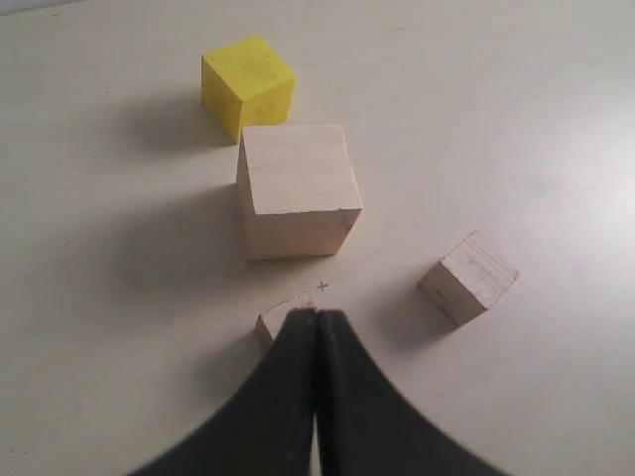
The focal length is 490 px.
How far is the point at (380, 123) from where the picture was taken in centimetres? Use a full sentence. The point at (380, 123) sits 51.2 centimeters from the camera.
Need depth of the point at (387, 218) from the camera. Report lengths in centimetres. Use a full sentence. The distance from the camera to the point at (387, 218) is 45.4 centimeters.
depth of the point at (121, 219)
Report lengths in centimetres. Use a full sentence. From where the picture was taken, the point at (121, 219) is about 40.0 centimeters away.
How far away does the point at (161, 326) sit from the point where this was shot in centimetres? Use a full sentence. Along the camera's viewing axis, the point at (161, 326) is 36.4 centimeters out.
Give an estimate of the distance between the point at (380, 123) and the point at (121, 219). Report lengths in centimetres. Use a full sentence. As the crow flies, the point at (380, 123) to the point at (121, 219) is 27.1 centimeters.
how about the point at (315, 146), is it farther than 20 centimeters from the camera yep
